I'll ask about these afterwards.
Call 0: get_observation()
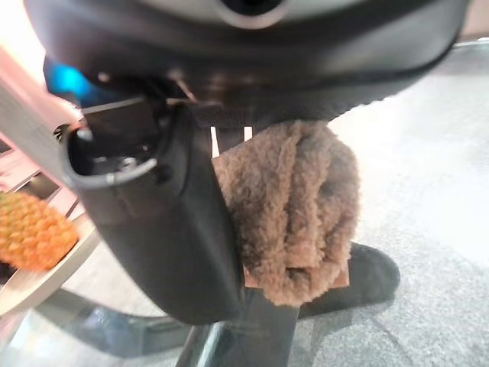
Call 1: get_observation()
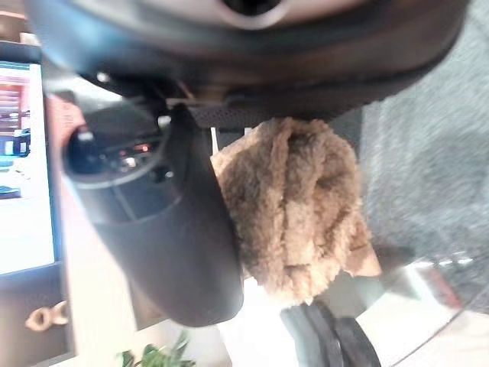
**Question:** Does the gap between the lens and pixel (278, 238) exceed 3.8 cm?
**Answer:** yes

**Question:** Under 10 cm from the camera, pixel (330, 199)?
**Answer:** yes

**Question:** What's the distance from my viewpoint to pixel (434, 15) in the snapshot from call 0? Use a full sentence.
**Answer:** In camera coordinates, pixel (434, 15) in the snapshot from call 0 has a depth of 4 cm.

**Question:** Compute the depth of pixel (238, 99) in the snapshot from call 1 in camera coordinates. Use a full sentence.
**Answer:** Judging by eye, pixel (238, 99) in the snapshot from call 1 is 6 cm from the camera.

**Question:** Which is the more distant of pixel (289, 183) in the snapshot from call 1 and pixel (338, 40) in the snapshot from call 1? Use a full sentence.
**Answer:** Comparing how far pixel (289, 183) in the snapshot from call 1 and pixel (338, 40) in the snapshot from call 1 are from the camera, the farther is pixel (289, 183) in the snapshot from call 1.

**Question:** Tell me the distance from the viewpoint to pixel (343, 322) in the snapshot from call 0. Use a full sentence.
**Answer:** The depth of pixel (343, 322) in the snapshot from call 0 is 41 cm.

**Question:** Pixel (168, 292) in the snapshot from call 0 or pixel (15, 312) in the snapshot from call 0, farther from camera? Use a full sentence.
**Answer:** Depth comparison of pixel (168, 292) in the snapshot from call 0 and pixel (15, 312) in the snapshot from call 0: the farther is pixel (15, 312) in the snapshot from call 0.

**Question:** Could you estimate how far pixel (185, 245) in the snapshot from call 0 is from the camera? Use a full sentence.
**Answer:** The range from the camera to pixel (185, 245) in the snapshot from call 0 is 7 cm.

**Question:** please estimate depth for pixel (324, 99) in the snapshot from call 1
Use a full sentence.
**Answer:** Relative to the camera, pixel (324, 99) in the snapshot from call 1 sits at a depth of 6 cm.

